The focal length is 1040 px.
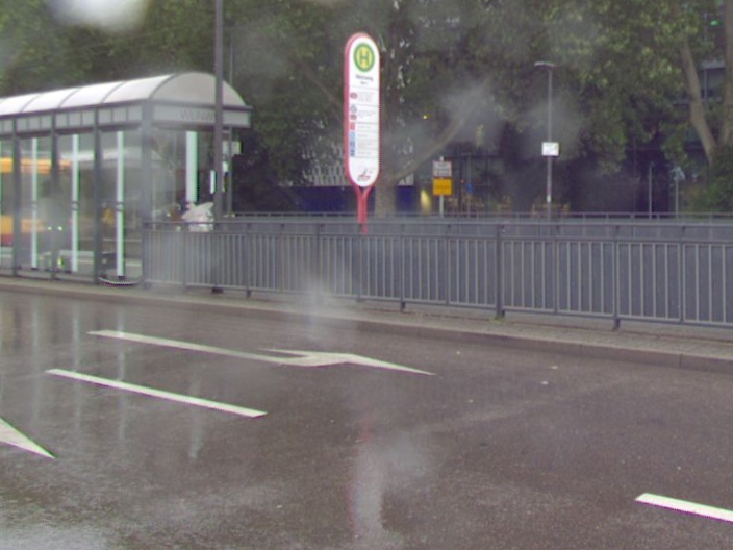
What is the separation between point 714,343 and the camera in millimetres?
8418

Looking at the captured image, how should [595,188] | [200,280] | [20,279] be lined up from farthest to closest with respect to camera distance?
[595,188]
[20,279]
[200,280]

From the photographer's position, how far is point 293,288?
12.8 metres

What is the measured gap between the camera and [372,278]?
38.6ft

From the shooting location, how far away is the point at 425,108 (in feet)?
141

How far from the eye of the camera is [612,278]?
930cm

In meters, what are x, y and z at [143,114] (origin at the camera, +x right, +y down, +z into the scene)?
(-3.16, -2.27, 15.42)

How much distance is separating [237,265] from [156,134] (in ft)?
9.52

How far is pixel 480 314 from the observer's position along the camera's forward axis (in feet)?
35.9

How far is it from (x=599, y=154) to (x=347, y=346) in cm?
3757

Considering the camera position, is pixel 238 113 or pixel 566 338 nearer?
pixel 566 338

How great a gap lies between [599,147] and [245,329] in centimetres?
3831

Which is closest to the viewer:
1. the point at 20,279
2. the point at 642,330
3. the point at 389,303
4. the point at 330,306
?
the point at 642,330

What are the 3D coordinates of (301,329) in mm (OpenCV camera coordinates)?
(-664, 565, 11584)

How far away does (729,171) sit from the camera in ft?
112

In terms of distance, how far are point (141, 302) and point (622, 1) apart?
20.8 meters

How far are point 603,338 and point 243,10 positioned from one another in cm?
3461

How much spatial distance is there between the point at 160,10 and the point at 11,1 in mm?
18459

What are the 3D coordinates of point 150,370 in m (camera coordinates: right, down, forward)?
(-2.95, 1.26, 15.27)

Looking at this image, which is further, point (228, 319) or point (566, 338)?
point (228, 319)

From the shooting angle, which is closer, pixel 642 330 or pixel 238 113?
pixel 642 330

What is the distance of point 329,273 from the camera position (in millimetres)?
12332

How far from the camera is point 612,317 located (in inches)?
367
